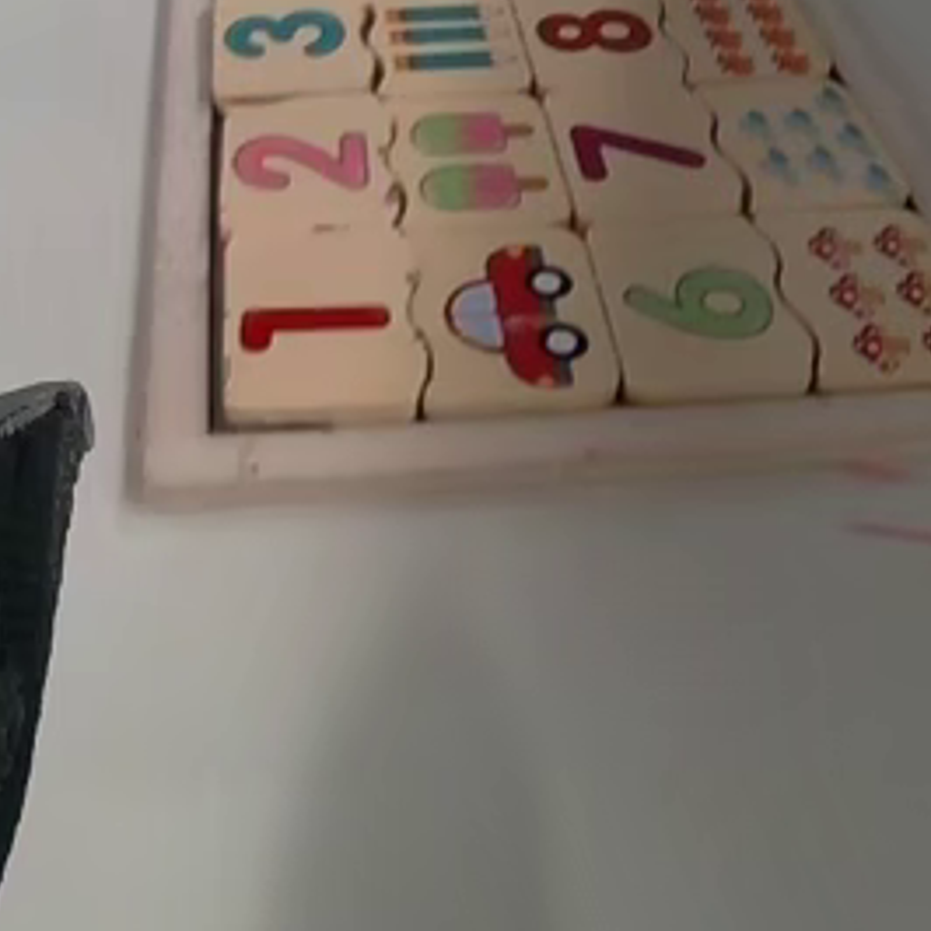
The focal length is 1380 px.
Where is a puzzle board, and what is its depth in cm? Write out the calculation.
Pixel: (540, 194)
Edges: (160, 166), (901, 144)
Size in pixels = √((901 − 160)² + (166 − 144)²) = 741 px
Actual size ≈ 12.6 cm
Depth = focal length × actual size ÷ size in pixels = 1380 × 12.6 ÷ 741 = 23.5 cm
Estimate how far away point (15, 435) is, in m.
0.087
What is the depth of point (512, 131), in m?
0.233
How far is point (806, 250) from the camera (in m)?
0.213
